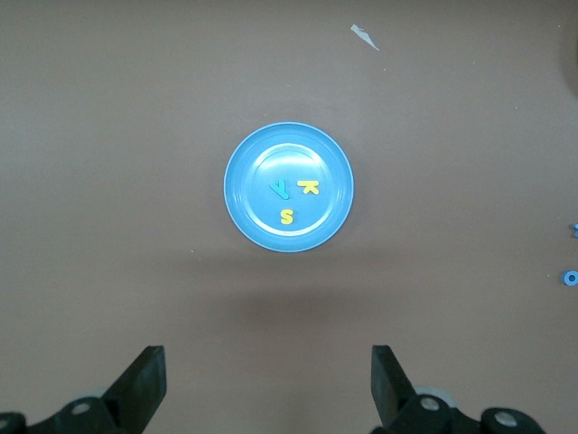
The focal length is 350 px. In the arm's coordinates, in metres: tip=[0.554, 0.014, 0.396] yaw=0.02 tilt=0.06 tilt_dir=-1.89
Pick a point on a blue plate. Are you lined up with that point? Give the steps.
Blue plate: at (321, 154)
Spot straight below the gripper: (290, 224)
Error right in the picture ≈ 0.049 m
Error up in the picture ≈ 0.109 m
Picture right, in the arm's axes = (cos(yaw), sin(yaw)) = (cos(0.02), sin(0.02)) = (1.000, 0.020)
Picture up, in the arm's axes = (-sin(yaw), cos(yaw)) = (-0.020, 1.000)
Move = error right × picture right + error up × picture up = 0.049 × (1.000, 0.020) + 0.109 × (-0.020, 1.000) = (0.047, 0.110) m
New position = tip + move = (0.554, 0.014) + (0.047, 0.110) = (0.601, 0.124) m
Distance to move = √(0.047² + 0.110²) = 0.120 m
Lined up (within 0.02 m)? 0.120 ≥ 0.02, so no
